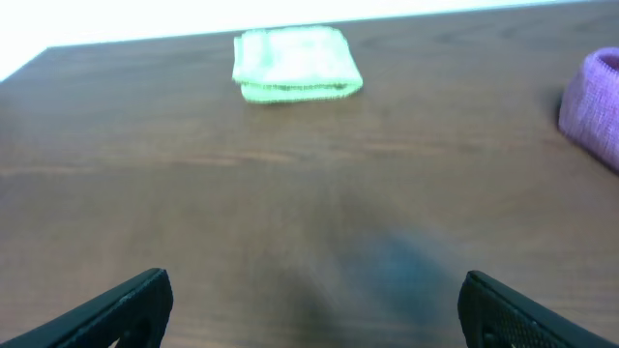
- In the wrist image, what vertical offset does the lime-green cloth at x=295, y=67 have from the end effector's pointing axis?
- Up 0.022 m.
- Guess how far the lime-green cloth at x=295, y=67 is from the lens.
- About 0.380 m.
- Estimate the left/right move needed to align the gripper with the lime-green cloth at x=295, y=67.
- Left 0.020 m.
